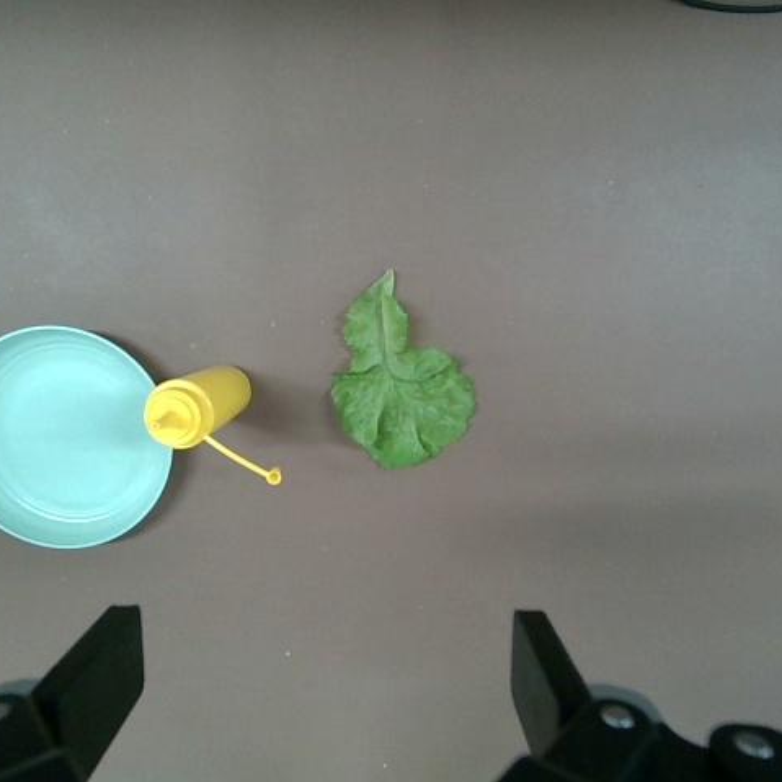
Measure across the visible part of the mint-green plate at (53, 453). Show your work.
Actual span: about 19.7 cm
Edges: (25, 328), (85, 546)
Span in pixels = sqrt((85 - 25)^2 + (546 - 328)^2) = 226 px
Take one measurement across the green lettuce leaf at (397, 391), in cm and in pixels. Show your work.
Actual span: about 14.3 cm
Edges: (346, 319), (440, 450)
Span in pixels = sqrt((440 - 346)^2 + (450 - 319)^2) = 161 px
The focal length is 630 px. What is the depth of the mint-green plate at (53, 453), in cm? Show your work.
Distance = focal length * actual span / span in pixels = 630 * 19.7 / 226 = 54.9 cm
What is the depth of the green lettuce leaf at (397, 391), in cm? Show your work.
Distance = focal length * actual span / span in pixels = 630 * 14.3 / 161 = 56.0 cm
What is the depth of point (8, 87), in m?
0.53
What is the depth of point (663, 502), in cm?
57.8
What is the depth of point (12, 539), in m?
0.59
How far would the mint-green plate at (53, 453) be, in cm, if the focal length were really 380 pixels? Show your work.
Distance = focal length * actual span / span in pixels = 380 * 19.7 / 226 = 33.1 cm
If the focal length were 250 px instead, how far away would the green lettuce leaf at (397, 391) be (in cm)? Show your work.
Distance = focal length * actual span / span in pixels = 250 * 14.3 / 161 = 22.2 cm
